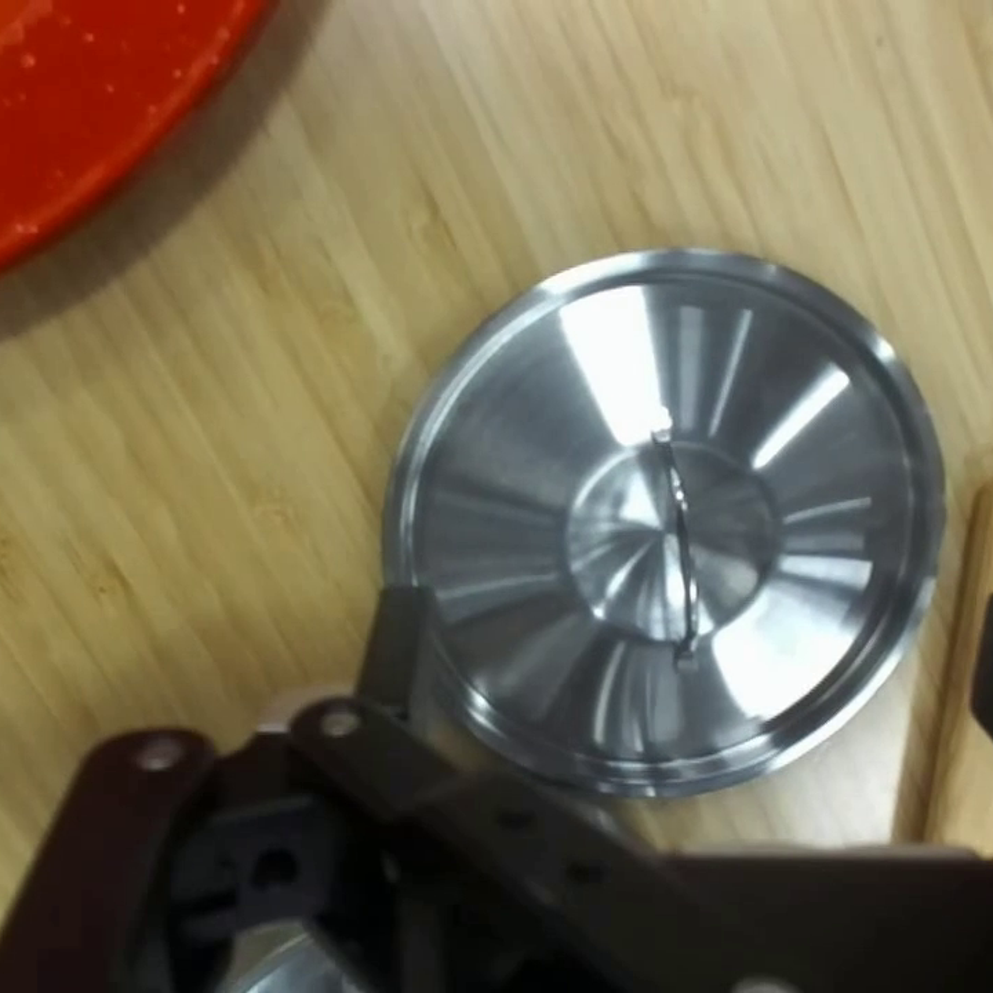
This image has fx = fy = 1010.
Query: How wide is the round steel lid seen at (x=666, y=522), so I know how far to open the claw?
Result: The width of the round steel lid seen at (x=666, y=522) is 0.121 m.
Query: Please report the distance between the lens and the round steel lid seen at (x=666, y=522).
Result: Relative to the camera, the round steel lid seen at (x=666, y=522) sits at a depth of 0.218 m.
